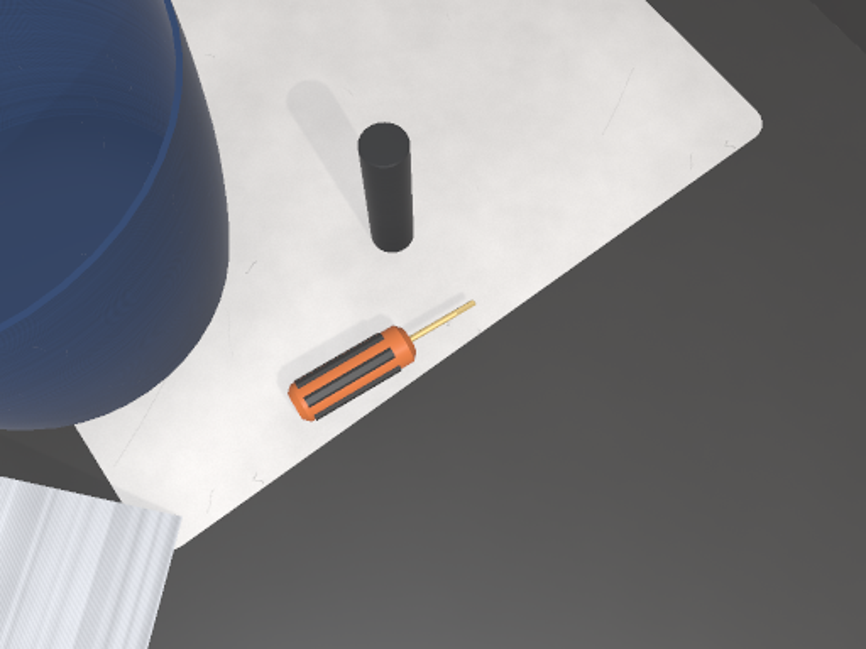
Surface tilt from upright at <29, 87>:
11 deg
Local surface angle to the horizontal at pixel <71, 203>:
0 deg
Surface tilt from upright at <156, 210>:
1 deg
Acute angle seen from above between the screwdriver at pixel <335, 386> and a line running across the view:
32 deg
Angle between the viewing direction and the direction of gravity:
19 deg
